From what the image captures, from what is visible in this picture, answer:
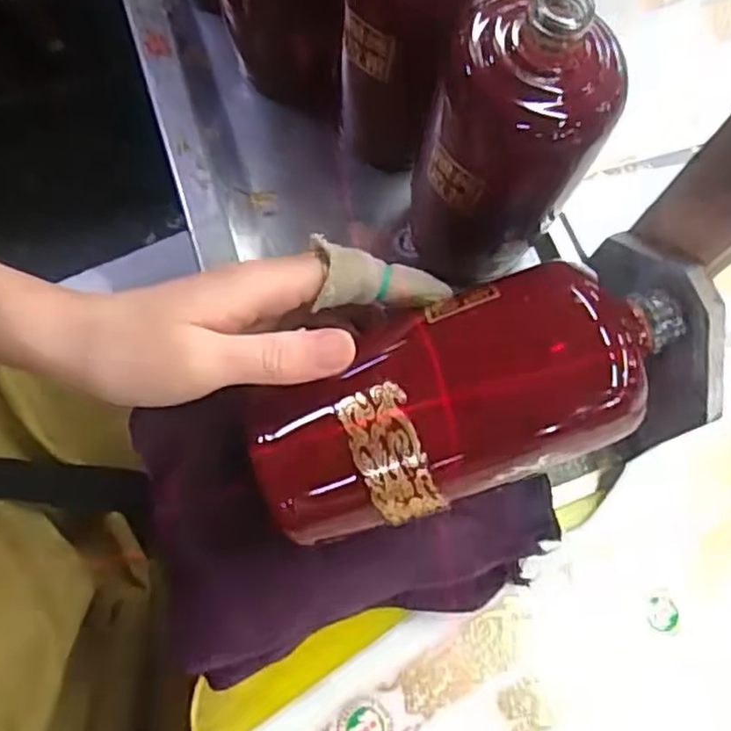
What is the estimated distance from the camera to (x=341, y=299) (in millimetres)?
306

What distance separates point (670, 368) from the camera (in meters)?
0.316

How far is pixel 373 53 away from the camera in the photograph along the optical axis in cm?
33.9

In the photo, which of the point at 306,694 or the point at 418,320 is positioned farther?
the point at 306,694

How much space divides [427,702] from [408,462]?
0.138 meters

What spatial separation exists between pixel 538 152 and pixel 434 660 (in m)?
0.245

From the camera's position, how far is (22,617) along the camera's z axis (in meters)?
0.393

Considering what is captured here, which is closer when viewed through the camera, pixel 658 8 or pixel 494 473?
pixel 494 473

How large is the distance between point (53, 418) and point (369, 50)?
33.0 cm

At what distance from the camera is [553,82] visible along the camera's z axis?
26.9 cm

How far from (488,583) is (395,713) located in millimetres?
73

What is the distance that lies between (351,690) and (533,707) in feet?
0.287

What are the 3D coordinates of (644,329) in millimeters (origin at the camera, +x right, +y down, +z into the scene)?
(123, -17, 300)

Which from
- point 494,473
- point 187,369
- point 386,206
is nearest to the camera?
point 187,369

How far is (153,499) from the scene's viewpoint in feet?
1.173

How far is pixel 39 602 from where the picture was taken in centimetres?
40.2

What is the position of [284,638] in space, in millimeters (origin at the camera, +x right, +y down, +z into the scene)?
(-35, 118, 326)

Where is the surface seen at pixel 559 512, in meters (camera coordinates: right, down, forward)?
(0.105, 0.076, 0.382)

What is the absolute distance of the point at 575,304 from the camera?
0.287 m

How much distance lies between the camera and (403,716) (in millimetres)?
346

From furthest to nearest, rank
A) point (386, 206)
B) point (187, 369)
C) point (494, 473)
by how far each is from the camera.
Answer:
point (386, 206) > point (494, 473) > point (187, 369)

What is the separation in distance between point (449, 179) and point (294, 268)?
0.086 meters

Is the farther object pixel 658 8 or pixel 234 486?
pixel 658 8
